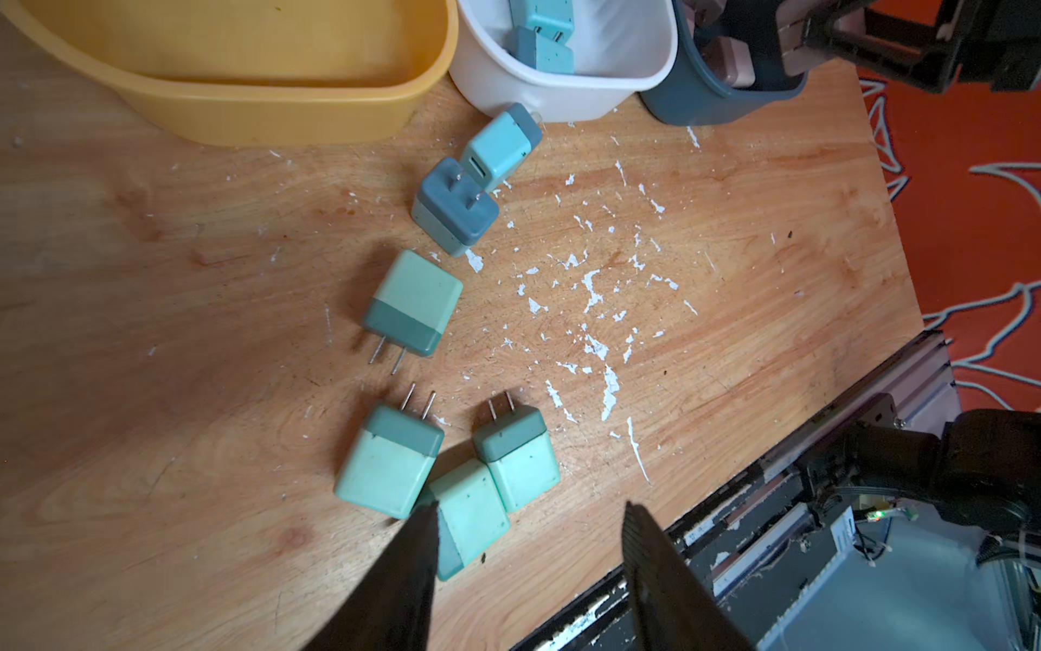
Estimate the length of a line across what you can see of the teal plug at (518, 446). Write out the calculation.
Actual size ≈ 4.0 cm
Endpoints: (487, 463), (547, 432)
Apparent size = √((547 − 487)² + (463 − 432)²) = 68 px
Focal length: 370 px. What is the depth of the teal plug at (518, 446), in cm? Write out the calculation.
Depth = focal length × actual size / apparent size = 370 × 4.0 / 68 = 21.8 cm
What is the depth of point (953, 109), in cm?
49.6
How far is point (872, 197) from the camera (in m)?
0.495
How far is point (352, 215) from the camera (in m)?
0.214
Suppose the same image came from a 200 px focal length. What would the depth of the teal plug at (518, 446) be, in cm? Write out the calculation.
Depth = focal length × actual size / apparent size = 200 × 4.0 / 68 = 11.8 cm
